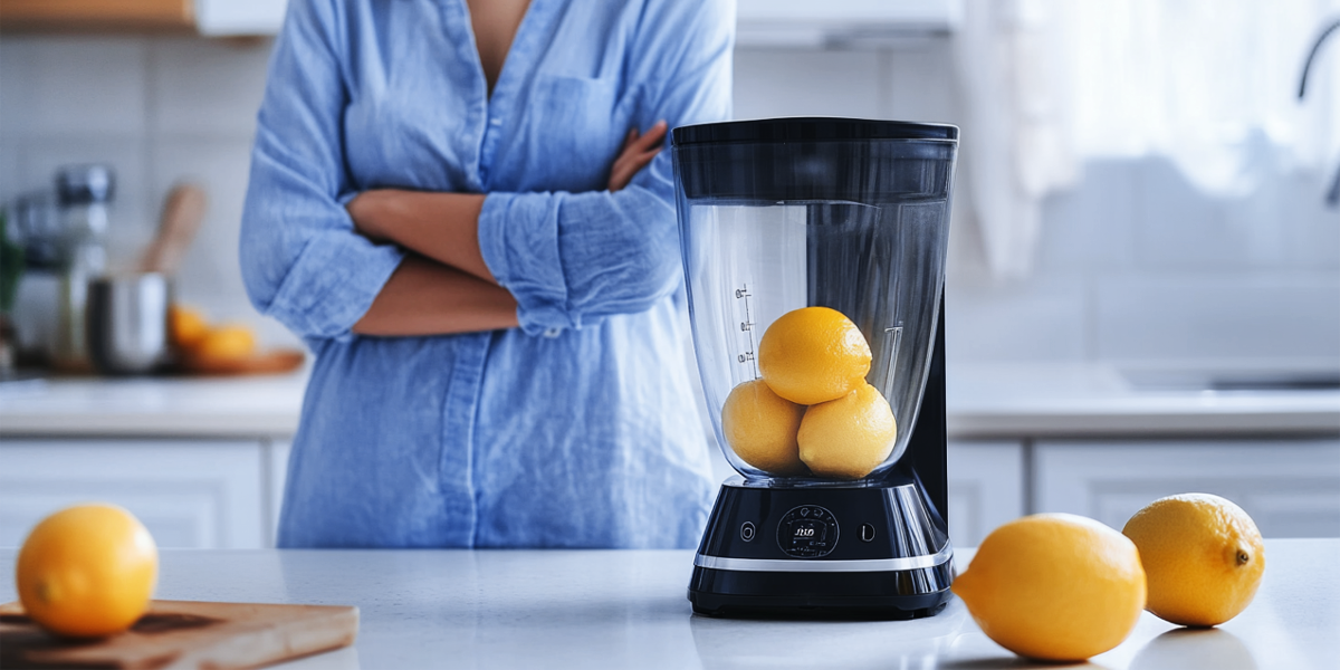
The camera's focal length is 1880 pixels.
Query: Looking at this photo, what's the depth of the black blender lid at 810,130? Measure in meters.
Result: Around 1.153 meters.
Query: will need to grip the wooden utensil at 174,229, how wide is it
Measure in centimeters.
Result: Around 5.3 centimeters.
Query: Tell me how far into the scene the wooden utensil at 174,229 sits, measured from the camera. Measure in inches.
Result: Around 101.3 inches.
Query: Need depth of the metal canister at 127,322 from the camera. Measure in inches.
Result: Around 97.3 inches.
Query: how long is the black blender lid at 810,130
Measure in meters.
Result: Around 0.174 meters.
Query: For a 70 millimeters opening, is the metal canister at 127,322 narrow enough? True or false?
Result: False.
